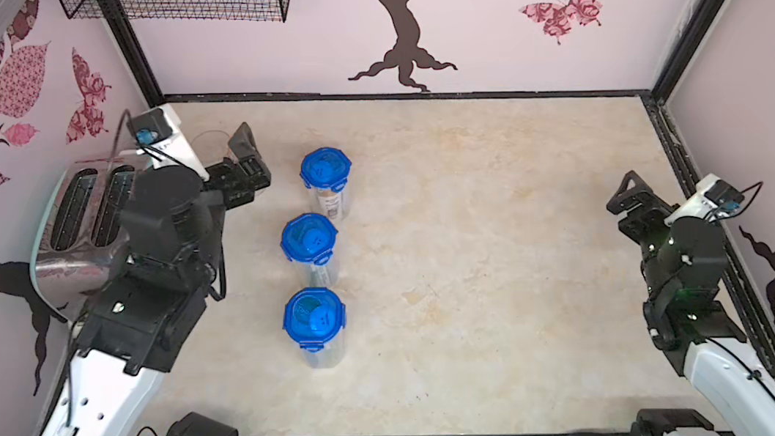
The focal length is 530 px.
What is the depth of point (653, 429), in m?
0.669
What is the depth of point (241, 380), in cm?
84.9
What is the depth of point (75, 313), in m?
0.965
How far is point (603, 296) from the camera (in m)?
0.923
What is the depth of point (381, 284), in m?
0.945
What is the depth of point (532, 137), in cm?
116.2
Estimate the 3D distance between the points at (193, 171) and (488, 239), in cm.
64.9
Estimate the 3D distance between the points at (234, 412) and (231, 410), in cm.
0.5
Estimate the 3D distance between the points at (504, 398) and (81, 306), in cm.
75.6
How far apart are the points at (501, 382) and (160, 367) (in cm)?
56.8
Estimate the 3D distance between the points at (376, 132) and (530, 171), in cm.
34.1
